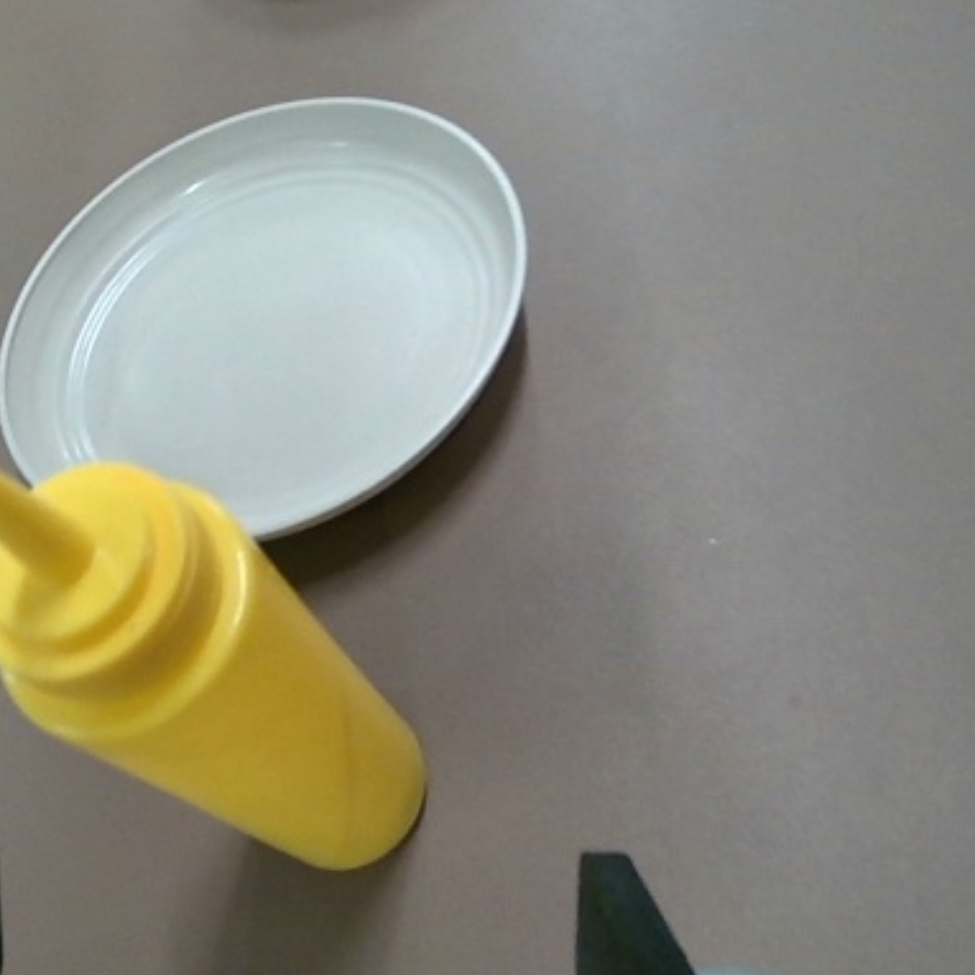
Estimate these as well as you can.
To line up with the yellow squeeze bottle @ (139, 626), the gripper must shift left.
